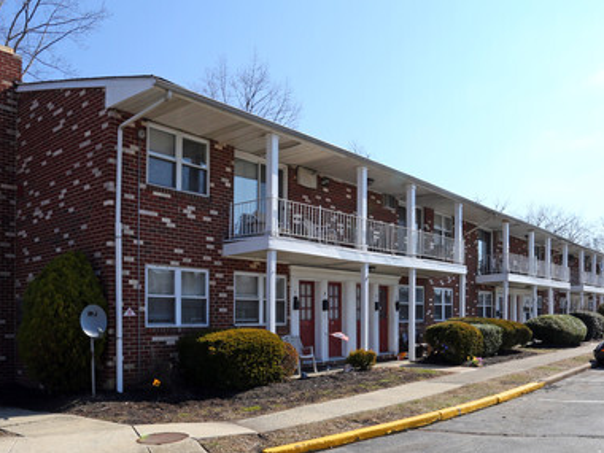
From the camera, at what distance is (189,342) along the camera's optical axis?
37.9ft

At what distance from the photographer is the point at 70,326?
10.9 metres

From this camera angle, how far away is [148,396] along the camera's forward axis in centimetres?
1074

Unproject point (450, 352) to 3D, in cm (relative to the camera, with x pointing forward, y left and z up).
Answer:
(1664, -409, -346)

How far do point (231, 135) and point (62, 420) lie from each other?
6.86 meters

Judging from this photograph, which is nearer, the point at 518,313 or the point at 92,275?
the point at 92,275

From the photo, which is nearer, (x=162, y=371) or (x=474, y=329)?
(x=162, y=371)

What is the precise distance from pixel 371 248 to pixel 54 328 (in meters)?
8.92

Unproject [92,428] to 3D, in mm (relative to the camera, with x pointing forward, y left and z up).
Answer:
(8352, 2899, -2801)

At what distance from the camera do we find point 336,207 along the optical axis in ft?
58.4

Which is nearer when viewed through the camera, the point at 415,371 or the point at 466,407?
the point at 466,407

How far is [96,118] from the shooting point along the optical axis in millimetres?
12029

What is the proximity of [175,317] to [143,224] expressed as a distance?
198cm

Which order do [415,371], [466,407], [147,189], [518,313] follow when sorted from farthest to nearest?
1. [518,313]
2. [415,371]
3. [147,189]
4. [466,407]

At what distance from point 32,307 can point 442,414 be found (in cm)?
744

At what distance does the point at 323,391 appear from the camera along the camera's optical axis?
11.3 meters

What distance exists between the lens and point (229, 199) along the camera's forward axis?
13894mm

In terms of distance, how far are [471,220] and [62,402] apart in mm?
19483

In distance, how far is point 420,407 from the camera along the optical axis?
965cm

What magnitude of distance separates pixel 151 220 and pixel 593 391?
9.29 meters

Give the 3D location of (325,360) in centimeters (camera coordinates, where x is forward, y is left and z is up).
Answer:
(1630, -62, -360)

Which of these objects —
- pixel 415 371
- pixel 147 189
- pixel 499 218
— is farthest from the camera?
pixel 499 218

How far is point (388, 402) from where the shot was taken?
10.1 metres
